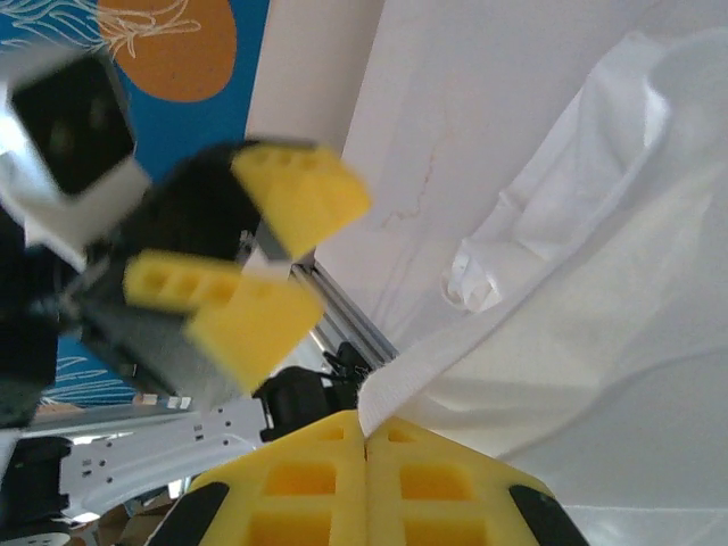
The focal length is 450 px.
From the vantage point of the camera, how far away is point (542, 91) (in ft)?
1.228

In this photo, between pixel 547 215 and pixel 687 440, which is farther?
pixel 547 215

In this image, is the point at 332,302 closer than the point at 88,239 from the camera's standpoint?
No

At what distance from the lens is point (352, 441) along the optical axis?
0.076 m

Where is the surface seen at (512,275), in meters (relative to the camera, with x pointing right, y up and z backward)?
(0.108, -0.002, -0.321)

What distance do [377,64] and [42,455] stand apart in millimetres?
575

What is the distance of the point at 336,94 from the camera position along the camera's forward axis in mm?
664

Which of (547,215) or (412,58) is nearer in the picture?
(547,215)

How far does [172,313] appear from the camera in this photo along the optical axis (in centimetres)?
13.1

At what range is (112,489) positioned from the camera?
15.99 inches

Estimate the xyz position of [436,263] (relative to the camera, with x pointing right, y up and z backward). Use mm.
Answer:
(79, 10, -475)

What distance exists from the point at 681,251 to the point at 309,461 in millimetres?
288

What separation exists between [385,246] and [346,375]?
0.573 feet

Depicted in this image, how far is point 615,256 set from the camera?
293 mm

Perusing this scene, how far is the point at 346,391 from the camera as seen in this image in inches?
20.56

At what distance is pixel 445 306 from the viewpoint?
45.8 centimetres

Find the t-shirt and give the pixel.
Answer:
(593,296)

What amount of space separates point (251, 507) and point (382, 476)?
19 millimetres
